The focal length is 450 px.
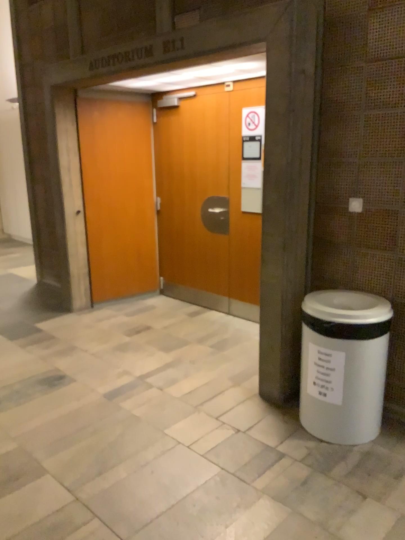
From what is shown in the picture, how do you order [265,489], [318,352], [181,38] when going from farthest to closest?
[181,38]
[318,352]
[265,489]

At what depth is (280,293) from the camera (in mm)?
2705

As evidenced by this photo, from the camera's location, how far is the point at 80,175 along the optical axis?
4.32 metres

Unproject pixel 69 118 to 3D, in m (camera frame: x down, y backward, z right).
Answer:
(-1.35, -4.20, -1.22)

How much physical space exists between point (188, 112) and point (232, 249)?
4.50 ft

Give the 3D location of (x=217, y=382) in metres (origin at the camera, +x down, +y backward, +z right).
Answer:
(0.80, -3.08, 0.11)

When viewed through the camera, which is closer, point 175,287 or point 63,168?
point 63,168

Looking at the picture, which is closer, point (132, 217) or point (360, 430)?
point (360, 430)

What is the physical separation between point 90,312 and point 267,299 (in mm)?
2313

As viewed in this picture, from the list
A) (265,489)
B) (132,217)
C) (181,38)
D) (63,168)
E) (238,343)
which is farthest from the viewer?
(132,217)

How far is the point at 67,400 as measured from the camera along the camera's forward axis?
2.84m

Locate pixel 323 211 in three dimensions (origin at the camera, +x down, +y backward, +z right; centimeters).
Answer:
(-32, -272, 73)

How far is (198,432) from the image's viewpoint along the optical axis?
8.23ft

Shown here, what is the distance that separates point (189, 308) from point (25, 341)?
1.59m

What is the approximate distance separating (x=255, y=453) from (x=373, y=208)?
4.79 feet

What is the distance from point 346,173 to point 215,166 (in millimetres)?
1779

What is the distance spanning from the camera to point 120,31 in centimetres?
370

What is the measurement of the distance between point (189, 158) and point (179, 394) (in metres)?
2.37

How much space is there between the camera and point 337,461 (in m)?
2.26

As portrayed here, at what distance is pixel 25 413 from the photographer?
8.87 ft

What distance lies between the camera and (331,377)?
7.70 ft

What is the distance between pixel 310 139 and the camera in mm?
2621

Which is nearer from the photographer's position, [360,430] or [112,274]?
[360,430]
